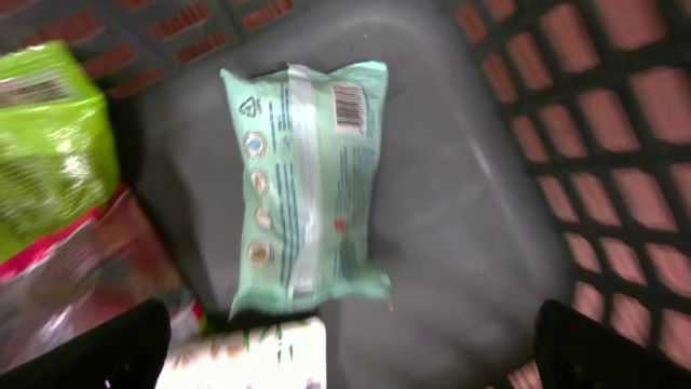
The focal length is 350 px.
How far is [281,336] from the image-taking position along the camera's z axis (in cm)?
18.2

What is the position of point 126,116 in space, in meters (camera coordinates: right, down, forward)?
(-0.119, -0.043, 0.188)

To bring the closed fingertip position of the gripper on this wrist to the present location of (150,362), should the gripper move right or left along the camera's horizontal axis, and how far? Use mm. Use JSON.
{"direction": "left", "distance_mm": 48}

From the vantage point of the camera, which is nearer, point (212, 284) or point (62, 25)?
point (62, 25)

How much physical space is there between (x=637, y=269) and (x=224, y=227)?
0.675ft

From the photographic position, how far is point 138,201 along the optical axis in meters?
0.20

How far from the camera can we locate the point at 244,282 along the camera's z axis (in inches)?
6.64

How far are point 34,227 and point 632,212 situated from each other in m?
0.26

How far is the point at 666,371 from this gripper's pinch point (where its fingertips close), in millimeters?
67

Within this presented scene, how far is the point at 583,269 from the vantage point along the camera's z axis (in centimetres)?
19.0

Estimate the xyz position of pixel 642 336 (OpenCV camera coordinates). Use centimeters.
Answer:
(13.9, 6.6, 16.3)

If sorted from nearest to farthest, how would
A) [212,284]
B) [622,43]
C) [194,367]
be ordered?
[622,43], [194,367], [212,284]

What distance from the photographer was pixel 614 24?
0.12m

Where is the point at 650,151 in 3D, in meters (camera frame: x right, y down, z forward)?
(0.111, -0.016, 0.127)

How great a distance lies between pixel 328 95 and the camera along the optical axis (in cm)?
17.0

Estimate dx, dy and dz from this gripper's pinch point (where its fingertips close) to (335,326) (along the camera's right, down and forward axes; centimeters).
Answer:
(-0.6, 4.2, 10.8)

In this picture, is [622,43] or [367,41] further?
[367,41]

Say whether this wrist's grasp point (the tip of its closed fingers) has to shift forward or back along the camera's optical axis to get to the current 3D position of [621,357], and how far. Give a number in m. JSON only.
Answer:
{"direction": "back", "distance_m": 0.030}

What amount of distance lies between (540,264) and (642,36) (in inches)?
5.25

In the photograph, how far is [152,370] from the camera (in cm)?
8.8

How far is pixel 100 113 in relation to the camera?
0.15m

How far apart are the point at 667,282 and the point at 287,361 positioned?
17.6 cm

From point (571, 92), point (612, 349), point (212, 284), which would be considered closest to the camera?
point (612, 349)

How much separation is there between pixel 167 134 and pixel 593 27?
0.20 metres

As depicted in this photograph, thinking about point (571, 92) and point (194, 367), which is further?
point (194, 367)

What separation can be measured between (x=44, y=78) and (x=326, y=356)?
0.19m

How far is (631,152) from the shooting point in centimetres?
13.4
